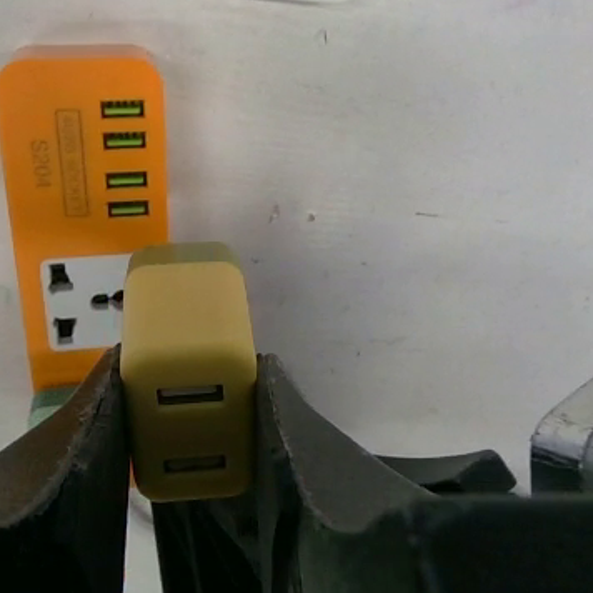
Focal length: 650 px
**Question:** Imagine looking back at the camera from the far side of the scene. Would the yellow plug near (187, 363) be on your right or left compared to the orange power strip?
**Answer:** left

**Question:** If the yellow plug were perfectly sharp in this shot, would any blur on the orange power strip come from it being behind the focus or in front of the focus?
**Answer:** behind the focus

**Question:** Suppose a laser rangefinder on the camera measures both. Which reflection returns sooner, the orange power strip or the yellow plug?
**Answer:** the yellow plug

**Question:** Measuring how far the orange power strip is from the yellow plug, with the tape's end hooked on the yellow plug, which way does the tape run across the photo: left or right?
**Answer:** left

